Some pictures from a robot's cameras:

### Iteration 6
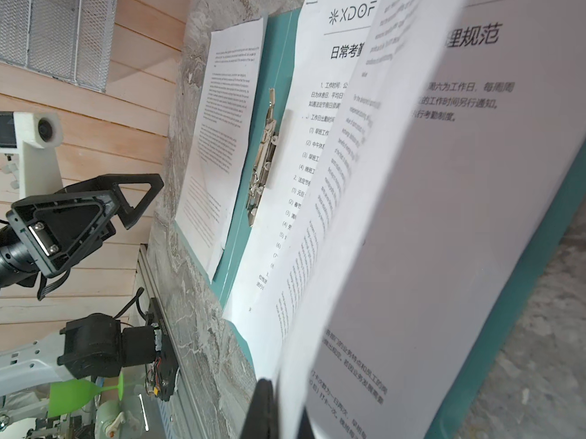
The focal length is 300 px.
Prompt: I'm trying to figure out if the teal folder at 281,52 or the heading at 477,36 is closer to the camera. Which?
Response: The heading

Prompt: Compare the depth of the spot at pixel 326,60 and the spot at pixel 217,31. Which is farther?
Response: The spot at pixel 217,31

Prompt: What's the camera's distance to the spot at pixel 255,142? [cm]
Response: Approx. 33.0 cm


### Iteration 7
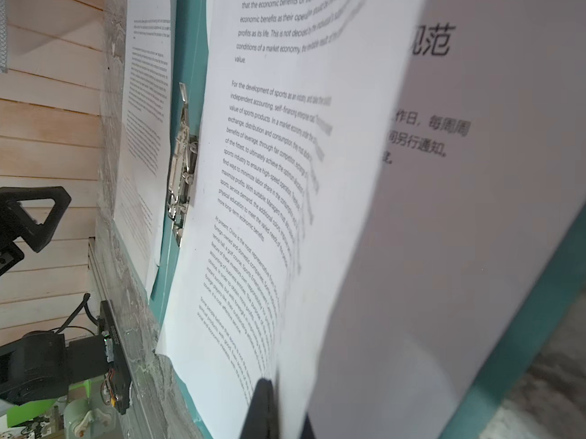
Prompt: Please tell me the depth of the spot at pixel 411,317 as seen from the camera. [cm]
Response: Approx. 11.0 cm

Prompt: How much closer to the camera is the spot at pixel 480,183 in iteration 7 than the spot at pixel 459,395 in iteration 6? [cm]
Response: 5.6 cm

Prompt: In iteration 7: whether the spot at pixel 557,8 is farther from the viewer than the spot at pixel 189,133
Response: No

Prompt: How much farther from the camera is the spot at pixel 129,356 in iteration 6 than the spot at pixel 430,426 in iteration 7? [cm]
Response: 37.2 cm

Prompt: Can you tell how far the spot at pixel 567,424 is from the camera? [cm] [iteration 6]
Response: Approx. 12.3 cm

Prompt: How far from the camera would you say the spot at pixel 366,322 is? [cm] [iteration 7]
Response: Approx. 12.3 cm

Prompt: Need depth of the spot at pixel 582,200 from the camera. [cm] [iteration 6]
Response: Approx. 12.6 cm

